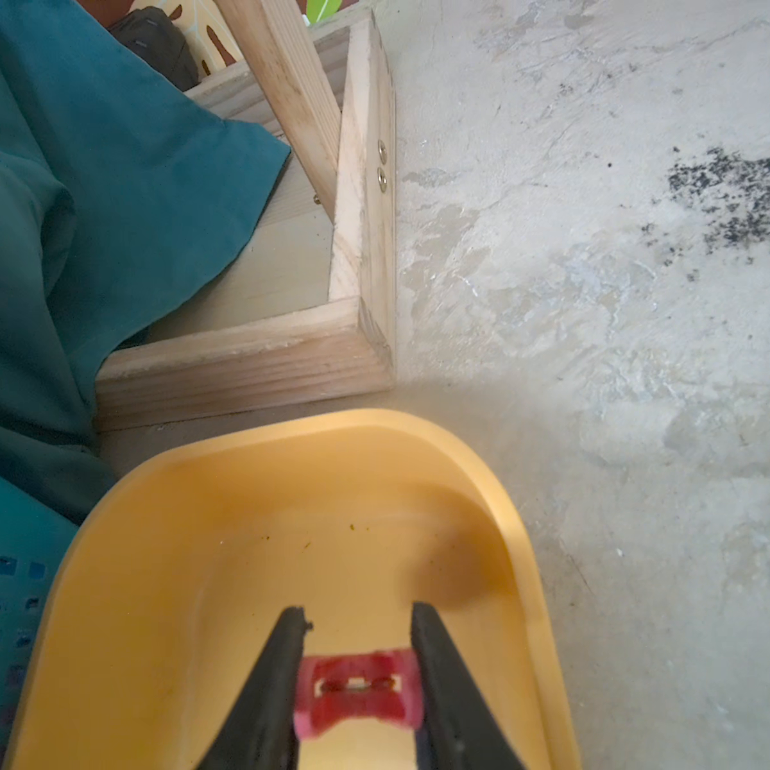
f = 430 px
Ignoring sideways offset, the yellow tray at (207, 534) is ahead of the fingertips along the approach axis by 81mm.
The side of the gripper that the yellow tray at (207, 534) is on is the left.
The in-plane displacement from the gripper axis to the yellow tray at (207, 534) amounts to 66mm to the left and 53mm down.
